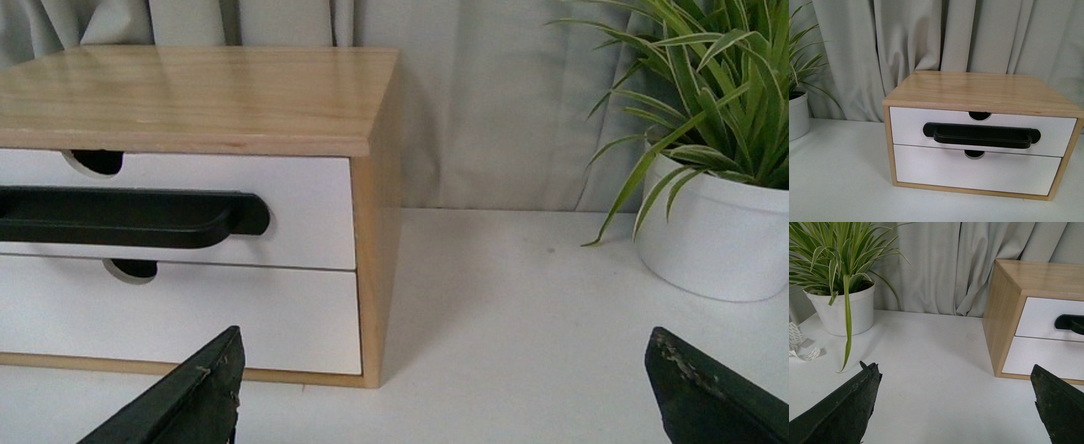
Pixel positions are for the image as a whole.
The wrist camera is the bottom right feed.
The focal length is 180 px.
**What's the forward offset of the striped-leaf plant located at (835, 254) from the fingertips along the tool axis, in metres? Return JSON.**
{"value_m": 0.283}

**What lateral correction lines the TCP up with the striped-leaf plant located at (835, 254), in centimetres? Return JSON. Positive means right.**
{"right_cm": -19.1}

